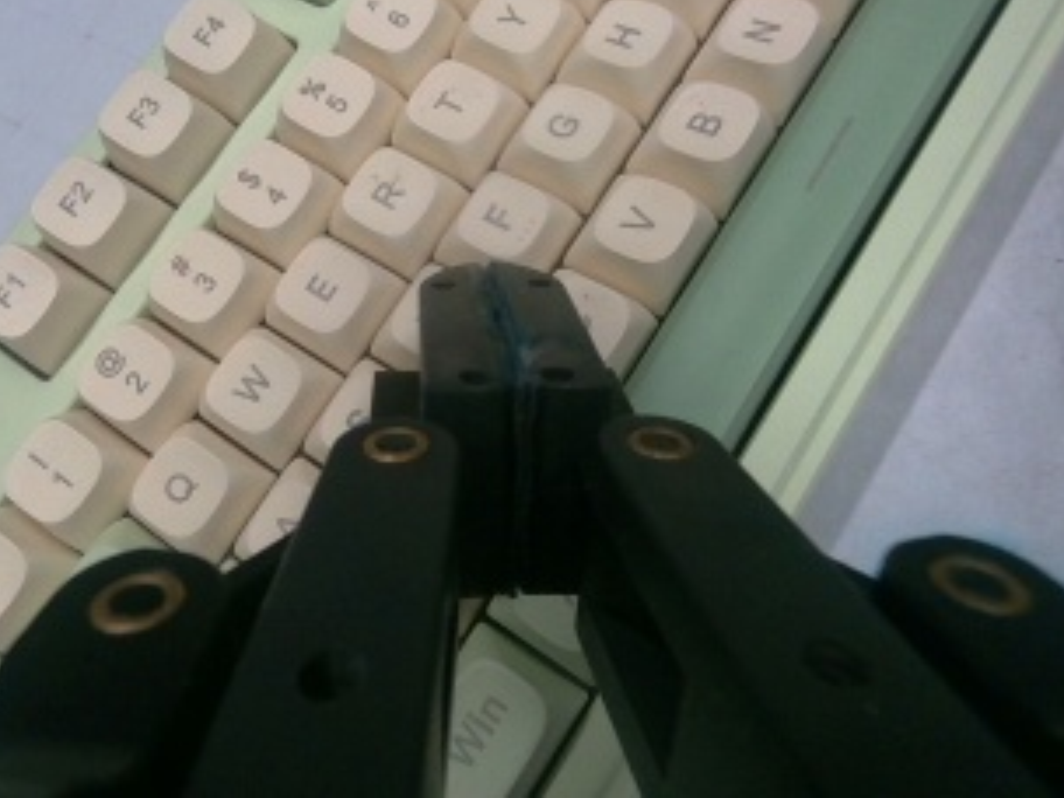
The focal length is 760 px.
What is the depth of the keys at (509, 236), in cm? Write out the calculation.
True size ≈ 1.6 cm
Edge pixels: (465, 210), (552, 262)
Size in the image = √((552 - 465)² + (262 - 210)²) = 101 px
Depth = focal length × true size / size in the image = 760 × 1.6 / 101 = 12.0 cm
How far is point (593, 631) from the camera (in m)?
0.082
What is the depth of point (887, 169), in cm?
11.1
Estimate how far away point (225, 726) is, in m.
0.048
